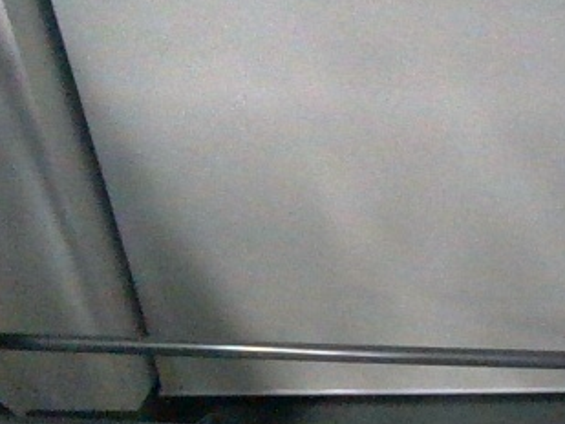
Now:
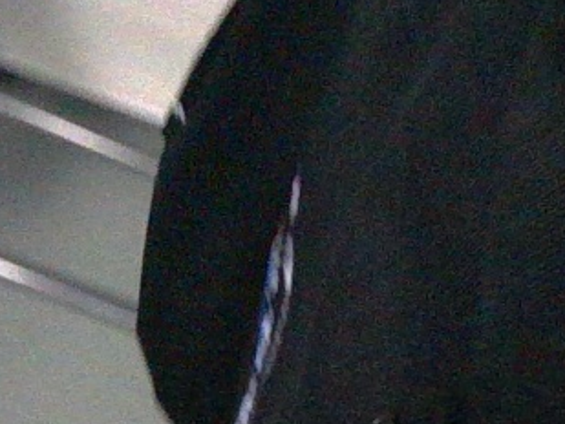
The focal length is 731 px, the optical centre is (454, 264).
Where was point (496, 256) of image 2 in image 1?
moved
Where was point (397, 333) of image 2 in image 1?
moved
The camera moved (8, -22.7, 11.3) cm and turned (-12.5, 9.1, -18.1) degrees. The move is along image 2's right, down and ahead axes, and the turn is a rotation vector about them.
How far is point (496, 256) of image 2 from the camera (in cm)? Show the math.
In image 1: it moved, so can't triangulate
Depth by eye ≈ 8.4 cm
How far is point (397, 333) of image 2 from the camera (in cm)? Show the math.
In image 1: it moved, so can't triangulate
Depth by eye ≈ 11.4 cm
